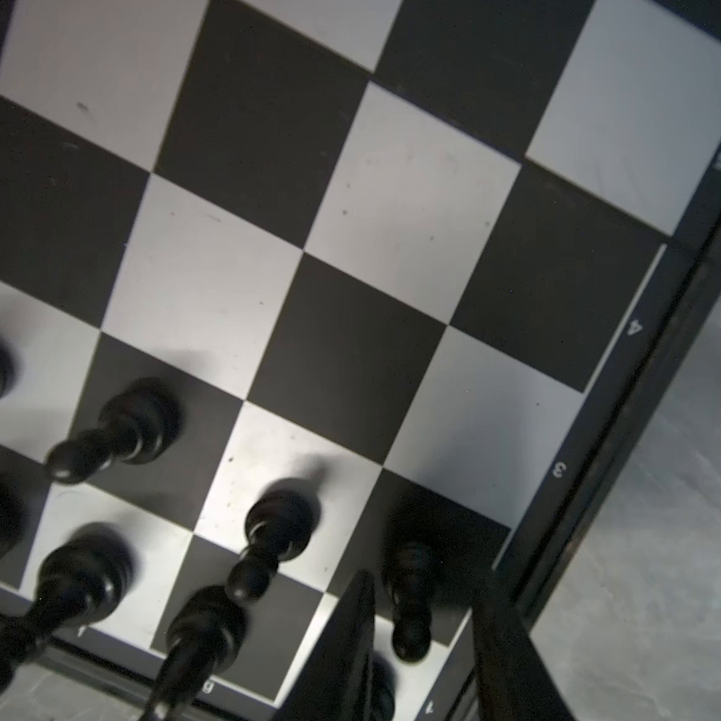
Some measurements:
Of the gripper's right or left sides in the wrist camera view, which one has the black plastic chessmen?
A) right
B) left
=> B
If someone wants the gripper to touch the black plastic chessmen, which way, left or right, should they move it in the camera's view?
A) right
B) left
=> B
